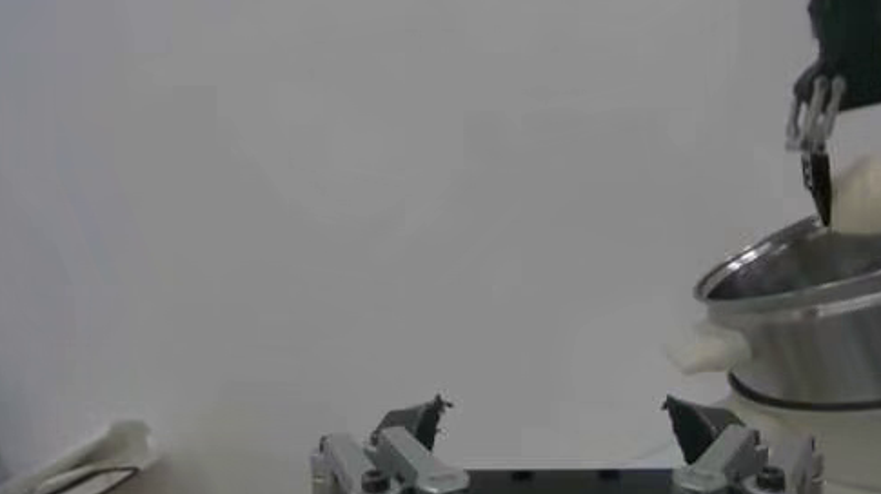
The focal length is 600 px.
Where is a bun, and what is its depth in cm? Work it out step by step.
Position in the image: (871, 200)
Edge pixels: (876, 157), (876, 235)
Size in pixels = 235 - 157 = 78 px
Physical size: about 6.1 cm
Depth = focal length * physical size / size in pixels = 600 * 6.1 / 78 = 46.9 cm
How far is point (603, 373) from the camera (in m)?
0.715
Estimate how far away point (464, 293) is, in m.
0.668
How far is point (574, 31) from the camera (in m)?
0.667
